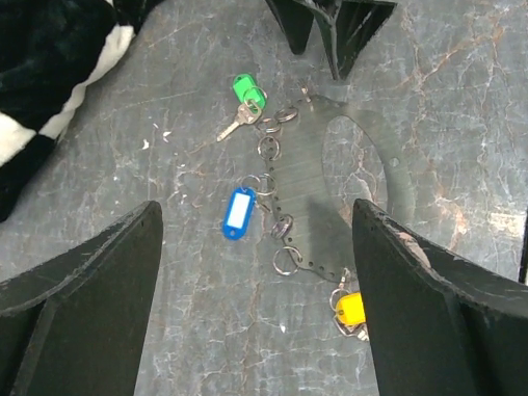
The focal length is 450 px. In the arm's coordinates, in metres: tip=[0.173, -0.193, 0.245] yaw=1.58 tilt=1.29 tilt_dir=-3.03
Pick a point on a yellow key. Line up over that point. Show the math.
Yellow key: at (349, 307)
Going straight down, the gripper lands at: (355, 282)
Gap right in the picture ≈ -0.005 m
Gap up in the picture ≈ -0.019 m
Picture right, in the arm's axes = (cos(yaw), sin(yaw)) = (cos(1.58), sin(1.58)) = (-0.009, 1.000)
Picture up, in the arm's axes = (-sin(yaw), cos(yaw)) = (-1.000, -0.009)
Move = gap right × picture right + gap up × picture up = -0.005 × (-0.009, 1.000) + (-0.019) × (-1.000, -0.009) = (0.019, -0.005) m
Goal = tip + move = (0.173, -0.193) + (0.019, -0.005) = (0.192, -0.198) m
Length of the move = √(0.019² + (-0.005)²) = 0.01965 m
Lined up before the move (within 0.02 m)? 0.01965 < 0.02, so yes
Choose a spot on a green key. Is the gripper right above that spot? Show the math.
Green key: at (245, 88)
Going straight down, the gripper lands at: (355, 282)
Gap right in the picture ≈ -0.090 m
Gap up in the picture ≈ 0.189 m
Picture right, in the arm's axes = (cos(yaw), sin(yaw)) = (cos(1.58), sin(1.58)) = (-0.009, 1.000)
Picture up, in the arm's axes = (-sin(yaw), cos(yaw)) = (-1.000, -0.009)
Move = gap right × picture right + gap up × picture up = -0.090 × (-0.009, 1.000) + 0.189 × (-1.000, -0.009) = (-0.188, -0.092) m
Goal = tip + move = (0.173, -0.193) + (-0.188, -0.092) = (-0.015, -0.285) m
Length of the move = √((-0.188)² + (-0.092)²) = 0.209 m
Lined up (within 0.02 m)? 0.209 ≥ 0.02, so no
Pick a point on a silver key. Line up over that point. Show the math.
Silver key: at (245, 117)
Going straight down, the gripper lands at: (355, 282)
Gap right in the picture ≈ -0.092 m
Gap up in the picture ≈ 0.158 m
Picture right, in the arm's axes = (cos(yaw), sin(yaw)) = (cos(1.58), sin(1.58)) = (-0.009, 1.000)
Picture up, in the arm's axes = (-sin(yaw), cos(yaw)) = (-1.000, -0.009)
Move = gap right × picture right + gap up × picture up = -0.092 × (-0.009, 1.000) + 0.158 × (-1.000, -0.009) = (-0.157, -0.093) m
Goal = tip + move = (0.173, -0.193) + (-0.157, -0.093) = (0.016, -0.286) m
Length of the move = √((-0.157)² + (-0.093)²) = 0.182 m
Lined up before the move (within 0.02 m)? 0.182 ≥ 0.02, so no
